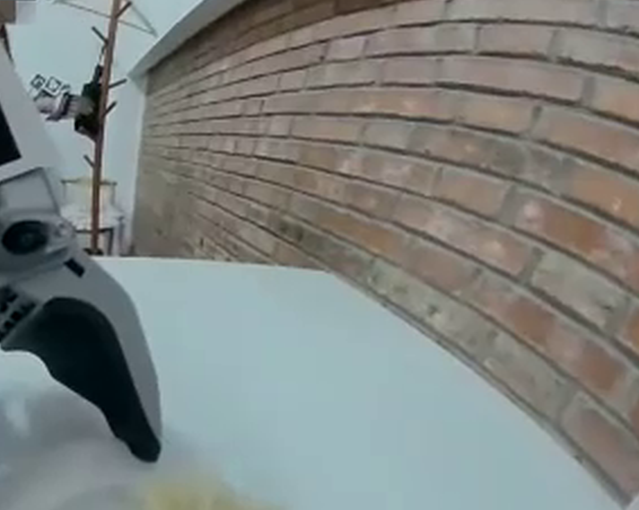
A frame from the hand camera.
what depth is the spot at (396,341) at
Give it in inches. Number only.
18.2
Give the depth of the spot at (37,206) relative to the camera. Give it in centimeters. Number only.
9.5
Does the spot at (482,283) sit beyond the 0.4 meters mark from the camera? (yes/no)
yes
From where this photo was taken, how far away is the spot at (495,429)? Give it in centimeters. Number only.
33.3
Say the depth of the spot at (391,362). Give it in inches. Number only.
15.6
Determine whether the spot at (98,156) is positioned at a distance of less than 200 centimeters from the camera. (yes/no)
yes
